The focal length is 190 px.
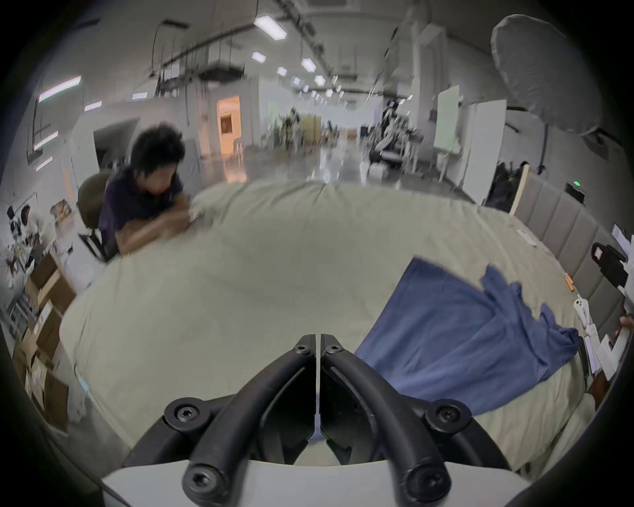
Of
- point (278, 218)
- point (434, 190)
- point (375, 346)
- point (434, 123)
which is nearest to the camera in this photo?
point (375, 346)

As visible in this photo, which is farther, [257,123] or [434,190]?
[257,123]

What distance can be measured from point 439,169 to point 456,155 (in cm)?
99.0

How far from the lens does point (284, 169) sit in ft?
11.018

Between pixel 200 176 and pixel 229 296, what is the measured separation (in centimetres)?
249.9

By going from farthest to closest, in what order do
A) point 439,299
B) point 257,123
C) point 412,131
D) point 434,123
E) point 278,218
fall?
point 257,123 > point 434,123 > point 412,131 > point 278,218 > point 439,299

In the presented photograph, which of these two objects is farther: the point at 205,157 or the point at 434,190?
the point at 205,157

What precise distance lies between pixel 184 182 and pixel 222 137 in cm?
521.4

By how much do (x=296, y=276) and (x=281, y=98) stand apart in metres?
7.256

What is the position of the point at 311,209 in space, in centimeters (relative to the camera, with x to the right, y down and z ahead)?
(-1.8, -15.2, 61.5)

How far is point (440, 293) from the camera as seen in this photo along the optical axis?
320 millimetres

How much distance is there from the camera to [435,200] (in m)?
0.760

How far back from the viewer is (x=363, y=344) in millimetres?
250

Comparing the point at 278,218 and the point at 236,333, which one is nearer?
the point at 236,333

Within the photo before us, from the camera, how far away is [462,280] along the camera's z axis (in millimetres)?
348

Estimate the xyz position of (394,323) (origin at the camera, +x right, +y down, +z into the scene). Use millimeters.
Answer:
(126, 112, 276)

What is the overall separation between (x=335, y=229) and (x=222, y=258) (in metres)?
0.302

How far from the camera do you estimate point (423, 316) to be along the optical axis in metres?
0.284

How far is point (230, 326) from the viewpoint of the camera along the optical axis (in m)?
0.265

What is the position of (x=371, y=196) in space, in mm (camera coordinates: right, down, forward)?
(225, -243, 740)

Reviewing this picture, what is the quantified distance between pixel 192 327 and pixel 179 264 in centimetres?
20.3

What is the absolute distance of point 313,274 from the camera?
14.42 inches

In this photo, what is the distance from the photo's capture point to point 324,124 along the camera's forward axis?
5497 mm
